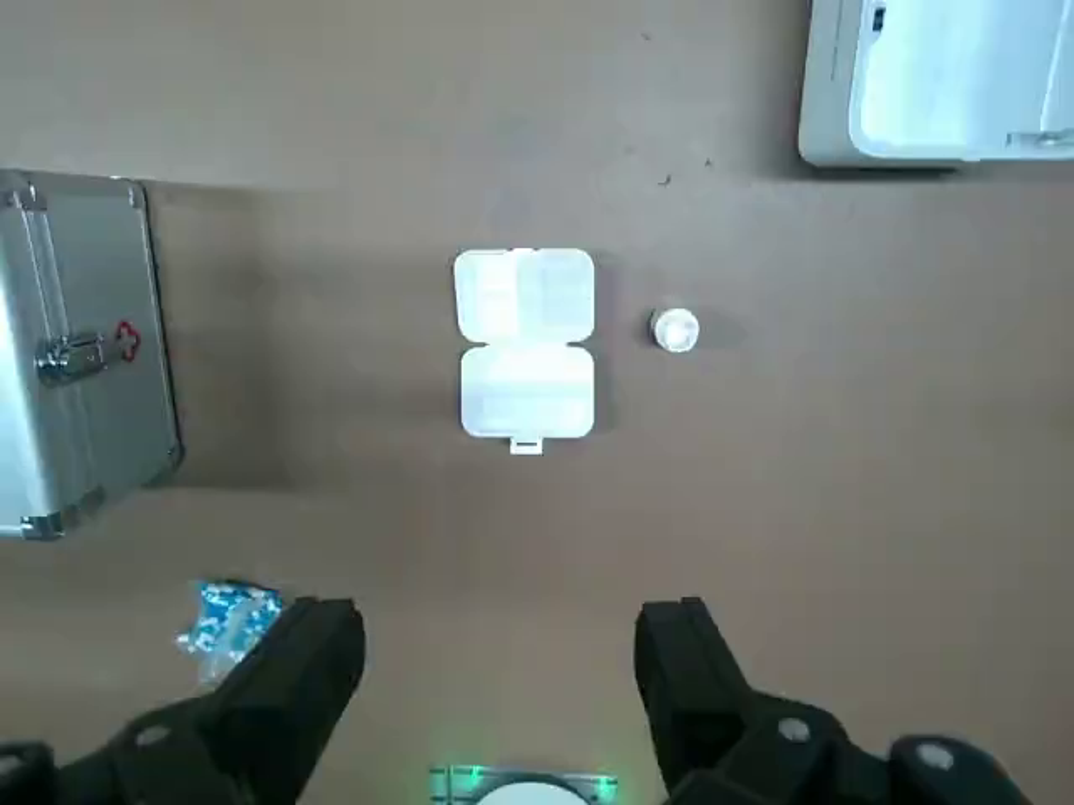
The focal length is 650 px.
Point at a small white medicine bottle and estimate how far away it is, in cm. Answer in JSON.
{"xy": [677, 332], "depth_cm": 48.4}
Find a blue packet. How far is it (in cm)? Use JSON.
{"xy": [234, 619], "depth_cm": 60.8}
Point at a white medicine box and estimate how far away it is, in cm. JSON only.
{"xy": [522, 346], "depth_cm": 53.3}
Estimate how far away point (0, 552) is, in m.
0.638
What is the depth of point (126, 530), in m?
0.622
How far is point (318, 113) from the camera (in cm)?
50.4
